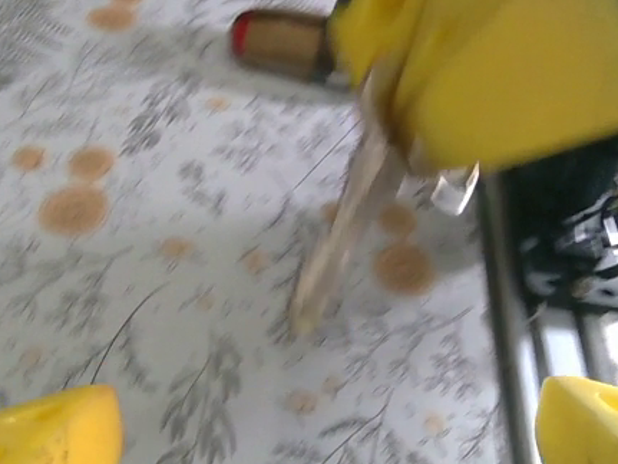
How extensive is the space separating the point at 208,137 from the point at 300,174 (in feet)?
0.23

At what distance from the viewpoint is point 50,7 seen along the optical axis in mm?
468

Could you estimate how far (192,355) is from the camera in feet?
0.95

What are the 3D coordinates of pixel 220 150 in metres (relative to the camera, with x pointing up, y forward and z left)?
(0.057, 0.387, 0.062)

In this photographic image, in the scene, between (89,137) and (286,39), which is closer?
(89,137)

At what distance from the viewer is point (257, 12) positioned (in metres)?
0.45

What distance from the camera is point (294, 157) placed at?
393 millimetres

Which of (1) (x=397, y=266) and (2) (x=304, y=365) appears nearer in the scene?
(2) (x=304, y=365)

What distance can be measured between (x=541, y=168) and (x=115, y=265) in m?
0.27

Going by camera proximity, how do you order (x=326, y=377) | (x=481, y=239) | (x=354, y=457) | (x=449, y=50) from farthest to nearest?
(x=481, y=239) → (x=326, y=377) → (x=354, y=457) → (x=449, y=50)

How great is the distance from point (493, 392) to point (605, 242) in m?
0.14

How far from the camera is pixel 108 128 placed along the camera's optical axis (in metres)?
0.39

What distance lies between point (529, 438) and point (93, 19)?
0.45m

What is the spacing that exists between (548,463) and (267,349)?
217 millimetres

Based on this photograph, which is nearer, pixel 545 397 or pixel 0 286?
pixel 545 397

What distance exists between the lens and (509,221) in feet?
1.24

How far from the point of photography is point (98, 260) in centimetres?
31.8

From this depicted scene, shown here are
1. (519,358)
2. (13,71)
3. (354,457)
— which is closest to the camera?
(354,457)

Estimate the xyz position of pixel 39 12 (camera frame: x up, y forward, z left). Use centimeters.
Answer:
(18.4, 46.1, 22.6)

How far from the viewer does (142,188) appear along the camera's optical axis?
0.36m

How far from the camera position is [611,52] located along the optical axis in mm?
77

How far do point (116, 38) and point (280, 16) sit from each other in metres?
0.14

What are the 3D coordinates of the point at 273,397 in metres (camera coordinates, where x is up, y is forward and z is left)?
(-0.082, 0.282, 0.018)
